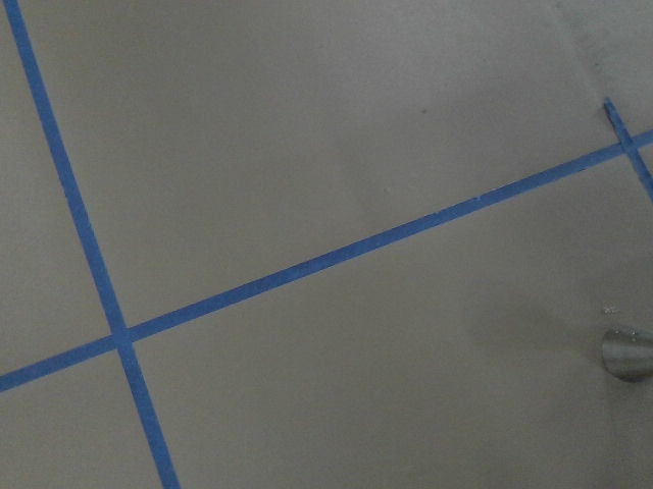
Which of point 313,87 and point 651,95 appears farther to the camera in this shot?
point 651,95

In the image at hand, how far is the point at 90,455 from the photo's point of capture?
0.975 feet

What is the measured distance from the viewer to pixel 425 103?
0.363 meters

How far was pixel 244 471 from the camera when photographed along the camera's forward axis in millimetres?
304

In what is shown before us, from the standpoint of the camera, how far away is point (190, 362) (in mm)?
313

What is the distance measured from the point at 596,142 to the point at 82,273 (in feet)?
1.281

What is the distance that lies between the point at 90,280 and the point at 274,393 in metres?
0.144

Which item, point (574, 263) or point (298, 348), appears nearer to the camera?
point (298, 348)

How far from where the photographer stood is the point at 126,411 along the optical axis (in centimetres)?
30.4

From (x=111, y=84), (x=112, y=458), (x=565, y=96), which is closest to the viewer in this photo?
(x=112, y=458)

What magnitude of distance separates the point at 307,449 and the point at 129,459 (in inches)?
4.44

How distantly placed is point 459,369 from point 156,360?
8.04 inches

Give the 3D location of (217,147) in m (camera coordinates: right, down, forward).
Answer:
(-0.079, -0.072, 0.342)

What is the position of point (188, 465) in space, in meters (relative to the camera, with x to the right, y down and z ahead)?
(-0.088, 0.139, 0.302)

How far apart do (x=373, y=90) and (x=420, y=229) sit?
113 mm

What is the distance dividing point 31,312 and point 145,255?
8.0 centimetres

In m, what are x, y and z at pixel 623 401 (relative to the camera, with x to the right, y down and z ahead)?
(0.209, 0.109, 0.333)

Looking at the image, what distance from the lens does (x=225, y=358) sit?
31.5cm

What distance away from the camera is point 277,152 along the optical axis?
1.132 feet

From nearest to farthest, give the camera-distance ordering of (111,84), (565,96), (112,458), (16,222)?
(112,458), (16,222), (111,84), (565,96)

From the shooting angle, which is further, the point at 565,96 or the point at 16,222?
the point at 565,96

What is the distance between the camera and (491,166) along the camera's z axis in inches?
14.08

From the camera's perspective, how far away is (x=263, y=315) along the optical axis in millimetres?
323
